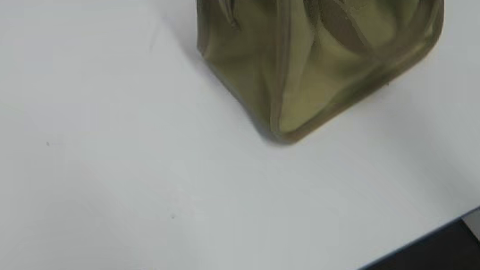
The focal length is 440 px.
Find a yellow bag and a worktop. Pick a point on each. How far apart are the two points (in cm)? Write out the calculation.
Yellow bag: at (324, 51), depth: about 35.5 cm
Worktop: at (102, 167), depth: about 38.6 cm
Difference in the image plane: about 21.1 cm
Depth difference = 38.6 - 35.5 = 3.1 cm
Total distance = sqrt(difference in the image plane^2 + depth difference^2) = sqrt(21.1^2 + 3.1^2) = 21.3 cm
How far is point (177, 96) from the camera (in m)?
0.426
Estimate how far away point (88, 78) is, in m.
0.432
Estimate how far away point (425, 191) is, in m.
0.387
